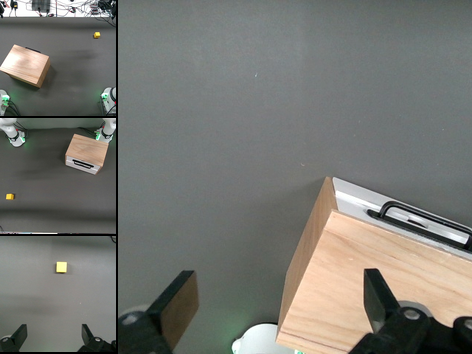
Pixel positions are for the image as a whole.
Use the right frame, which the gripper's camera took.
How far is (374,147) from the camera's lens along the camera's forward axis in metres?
0.593

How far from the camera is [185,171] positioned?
63.2 cm

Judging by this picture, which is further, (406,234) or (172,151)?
(172,151)

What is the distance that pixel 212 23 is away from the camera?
555 millimetres

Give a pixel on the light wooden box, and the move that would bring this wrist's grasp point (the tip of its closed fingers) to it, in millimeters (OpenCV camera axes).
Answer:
[408,287], offset (180, 105, 265)

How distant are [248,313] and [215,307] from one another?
8.5cm

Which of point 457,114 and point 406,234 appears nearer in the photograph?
point 406,234

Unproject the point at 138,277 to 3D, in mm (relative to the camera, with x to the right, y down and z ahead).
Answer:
(-389, 250, 708)

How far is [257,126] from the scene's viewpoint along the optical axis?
59.8 centimetres

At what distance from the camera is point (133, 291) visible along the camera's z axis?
2.358 ft

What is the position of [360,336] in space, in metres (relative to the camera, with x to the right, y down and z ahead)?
(0.107, 0.258, 0.455)

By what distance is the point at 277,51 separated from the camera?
0.559 meters

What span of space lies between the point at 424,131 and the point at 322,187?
0.238 meters

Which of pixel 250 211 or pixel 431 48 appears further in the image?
pixel 250 211

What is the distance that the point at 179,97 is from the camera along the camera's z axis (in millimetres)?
594

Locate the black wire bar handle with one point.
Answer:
(426, 223)

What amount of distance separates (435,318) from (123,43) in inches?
29.84

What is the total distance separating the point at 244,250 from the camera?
2.196 feet

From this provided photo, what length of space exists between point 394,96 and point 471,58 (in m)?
0.157
